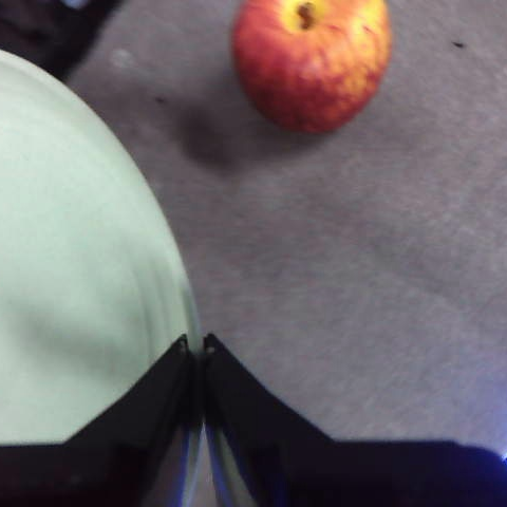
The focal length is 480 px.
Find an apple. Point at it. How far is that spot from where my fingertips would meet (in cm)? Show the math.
Where the fingertips would meet: at (200, 369), depth ≈ 12.3 cm
Apple: at (310, 57), depth ≈ 21.2 cm
Ahead = object depth - fingertip depth = 21.2 - 12.3 = 8.9 cm
Right of the fingertips ≈ 4.9 cm
Down from the fingertips ≈ -11.6 cm
Distance = √(ahead² + right² + down²) = √(8.9² + 4.9² + (-11.6)²) = 15.4 cm
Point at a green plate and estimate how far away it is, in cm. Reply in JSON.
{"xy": [21, 285], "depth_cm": 17.7}
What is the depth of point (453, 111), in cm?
25.0
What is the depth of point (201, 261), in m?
0.28
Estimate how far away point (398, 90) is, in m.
0.26
